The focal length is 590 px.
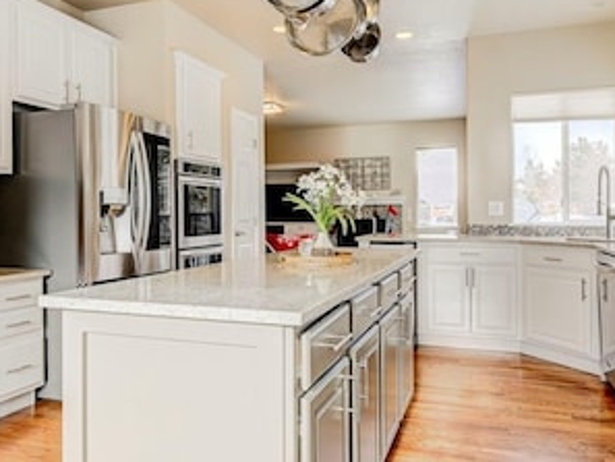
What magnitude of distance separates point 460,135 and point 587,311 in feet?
19.3

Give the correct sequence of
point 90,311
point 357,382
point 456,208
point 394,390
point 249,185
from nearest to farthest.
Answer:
point 90,311
point 357,382
point 394,390
point 249,185
point 456,208

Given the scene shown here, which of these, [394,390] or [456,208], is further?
[456,208]

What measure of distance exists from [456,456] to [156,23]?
3406 mm

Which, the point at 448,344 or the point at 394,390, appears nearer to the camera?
the point at 394,390

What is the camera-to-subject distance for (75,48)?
381cm

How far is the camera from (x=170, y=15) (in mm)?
4230

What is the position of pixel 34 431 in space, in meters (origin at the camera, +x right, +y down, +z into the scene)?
(-1.43, 1.05, 2.99)

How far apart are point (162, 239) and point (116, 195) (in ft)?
1.71

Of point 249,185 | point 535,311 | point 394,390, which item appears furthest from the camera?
point 249,185

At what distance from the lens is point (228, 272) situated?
2.22 m

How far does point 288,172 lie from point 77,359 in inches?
346

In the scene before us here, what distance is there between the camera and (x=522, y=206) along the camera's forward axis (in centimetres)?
520

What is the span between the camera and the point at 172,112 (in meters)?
4.16

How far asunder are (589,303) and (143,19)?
3.71m

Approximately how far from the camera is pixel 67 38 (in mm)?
3745

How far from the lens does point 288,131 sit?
34.5ft

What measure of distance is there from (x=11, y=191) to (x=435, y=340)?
344 centimetres

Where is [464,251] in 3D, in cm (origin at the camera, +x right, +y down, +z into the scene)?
(129, 18, 491)

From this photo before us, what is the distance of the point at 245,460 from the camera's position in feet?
4.45

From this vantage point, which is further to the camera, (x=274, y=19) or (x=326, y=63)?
(x=326, y=63)

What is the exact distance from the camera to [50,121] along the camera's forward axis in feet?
10.9

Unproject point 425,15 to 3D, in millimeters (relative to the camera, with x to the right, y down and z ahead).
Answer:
(913, -1672, 4669)
